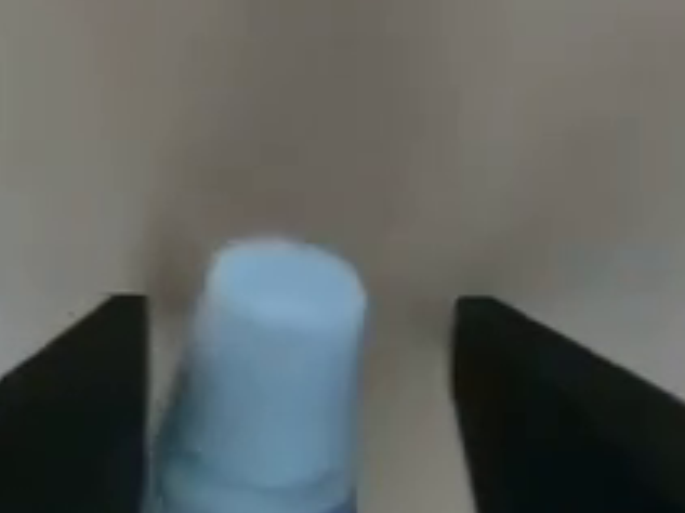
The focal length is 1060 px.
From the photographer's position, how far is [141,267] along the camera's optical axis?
0.106 metres

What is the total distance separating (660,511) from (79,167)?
0.195 ft

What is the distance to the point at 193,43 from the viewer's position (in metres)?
0.095

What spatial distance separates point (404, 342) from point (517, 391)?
0.023 meters

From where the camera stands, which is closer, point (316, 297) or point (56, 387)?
point (56, 387)

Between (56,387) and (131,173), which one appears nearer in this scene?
(56,387)

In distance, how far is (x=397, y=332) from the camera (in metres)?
0.111

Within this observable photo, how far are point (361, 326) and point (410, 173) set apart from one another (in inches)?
0.68

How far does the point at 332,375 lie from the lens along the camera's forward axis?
0.104m

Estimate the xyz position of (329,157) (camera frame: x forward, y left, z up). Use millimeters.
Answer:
(101, 2, 10)

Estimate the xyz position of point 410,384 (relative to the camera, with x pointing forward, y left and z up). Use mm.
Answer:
(114, -7, -13)

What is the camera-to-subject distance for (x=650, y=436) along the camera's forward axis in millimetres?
77

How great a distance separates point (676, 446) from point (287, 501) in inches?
1.55

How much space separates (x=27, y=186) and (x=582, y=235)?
0.179ft

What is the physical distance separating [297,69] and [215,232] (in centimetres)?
1.9

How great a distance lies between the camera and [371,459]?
11.8 centimetres

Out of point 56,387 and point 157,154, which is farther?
point 157,154

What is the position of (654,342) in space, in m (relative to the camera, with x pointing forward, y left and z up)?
(0.113, -0.031, -0.008)

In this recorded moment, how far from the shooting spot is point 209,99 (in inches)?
3.86

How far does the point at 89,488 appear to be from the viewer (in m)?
0.078

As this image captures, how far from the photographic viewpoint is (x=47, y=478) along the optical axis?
0.067 metres
